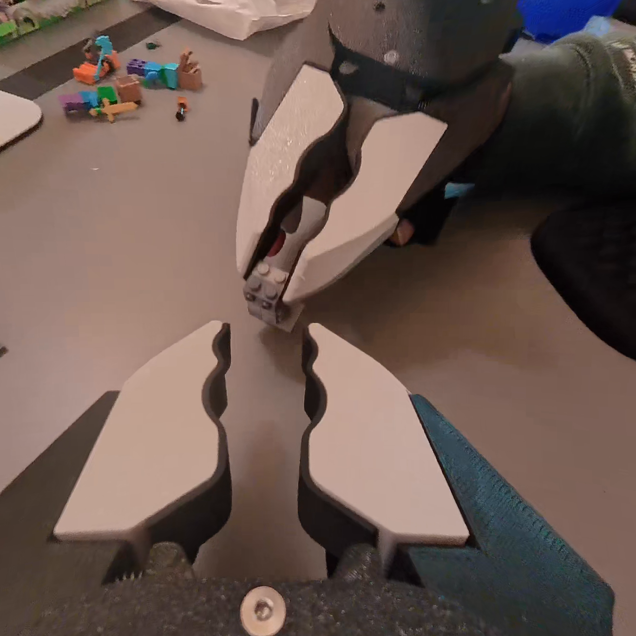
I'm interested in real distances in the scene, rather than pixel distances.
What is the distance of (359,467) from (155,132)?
32.1 cm

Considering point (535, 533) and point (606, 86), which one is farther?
point (606, 86)

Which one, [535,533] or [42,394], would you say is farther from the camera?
[42,394]

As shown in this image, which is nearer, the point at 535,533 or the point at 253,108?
the point at 535,533

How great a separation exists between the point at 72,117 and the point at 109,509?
351mm

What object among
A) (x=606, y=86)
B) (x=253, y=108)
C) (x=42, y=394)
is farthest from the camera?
(x=253, y=108)

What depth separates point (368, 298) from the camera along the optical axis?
9.00 inches

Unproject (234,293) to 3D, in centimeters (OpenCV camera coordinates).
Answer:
(-4.9, -1.4, 21.6)

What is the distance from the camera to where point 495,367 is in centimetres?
21.2

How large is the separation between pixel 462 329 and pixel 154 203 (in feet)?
0.695

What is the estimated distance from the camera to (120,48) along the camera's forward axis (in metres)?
0.379

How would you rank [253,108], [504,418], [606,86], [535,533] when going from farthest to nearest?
1. [253,108]
2. [606,86]
3. [504,418]
4. [535,533]

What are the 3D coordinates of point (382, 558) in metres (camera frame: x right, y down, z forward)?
(0.011, 0.041, 0.061)

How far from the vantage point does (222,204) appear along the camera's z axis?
0.261 meters

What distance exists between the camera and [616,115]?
0.848 ft

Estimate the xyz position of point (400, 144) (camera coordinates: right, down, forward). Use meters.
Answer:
(0.032, -0.069, 0.164)

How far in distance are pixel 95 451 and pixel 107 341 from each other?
0.133m

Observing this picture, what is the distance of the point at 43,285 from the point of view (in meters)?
0.197

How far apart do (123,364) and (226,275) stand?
79 mm

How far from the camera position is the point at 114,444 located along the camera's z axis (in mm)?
70

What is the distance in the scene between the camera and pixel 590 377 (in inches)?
8.57

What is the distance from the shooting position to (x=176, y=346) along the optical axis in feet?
0.345

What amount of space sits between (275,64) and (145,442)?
0.561 ft
